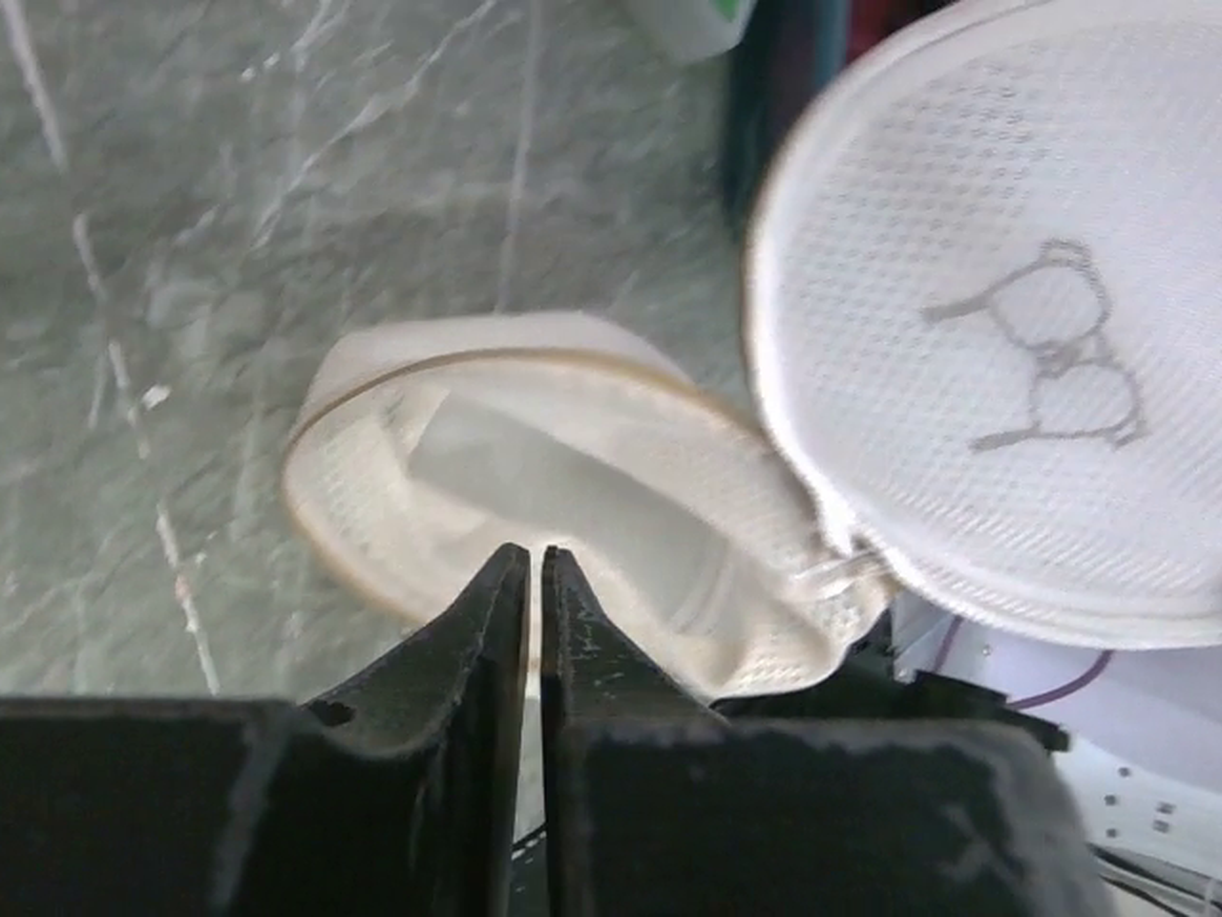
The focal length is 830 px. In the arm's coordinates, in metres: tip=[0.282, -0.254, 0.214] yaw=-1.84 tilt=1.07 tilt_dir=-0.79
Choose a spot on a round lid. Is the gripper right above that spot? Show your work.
Round lid: at (1062, 258)
Spot straight below the gripper: (189, 498)
Gap right in the picture ≈ 0.097 m
Gap up in the picture ≈ 0.062 m
Picture right, in the arm's axes = (cos(yaw), sin(yaw)) = (cos(-1.84), sin(-1.84)) = (-0.266, -0.964)
Picture up, in the arm's axes = (-sin(yaw), cos(yaw)) = (0.964, -0.266)
Move = gap right × picture right + gap up × picture up = 0.097 × (-0.266, -0.964) + 0.062 × (0.964, -0.266) = (0.034, -0.110) m
Goal = tip + move = (0.282, -0.254) + (0.034, -0.110) = (0.316, -0.364) m
Distance to move = √(0.034² + (-0.110)²) = 0.115 m
Lined up (within 0.02 m)? 0.115 ≥ 0.02, so no
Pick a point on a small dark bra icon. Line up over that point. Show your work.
Small dark bra icon: at (1045, 304)
Spot straight below the gripper: (189, 498)
Gap right in the picture ≈ 0.102 m
Gap up in the picture ≈ 0.053 m
Picture right, in the arm's axes = (cos(yaw), sin(yaw)) = (cos(-1.84), sin(-1.84)) = (-0.266, -0.964)
Picture up, in the arm's axes = (-sin(yaw), cos(yaw)) = (0.964, -0.266)
Move = gap right × picture right + gap up × picture up = 0.102 × (-0.266, -0.964) + 0.053 × (0.964, -0.266) = (0.024, -0.112) m
Goal = tip + move = (0.282, -0.254) + (0.024, -0.112) = (0.306, -0.366) m
Distance to move = √(0.024² + (-0.112)²) = 0.115 m
Lined up to begin with (within 0.02 m)? 0.115 ≥ 0.02, so no
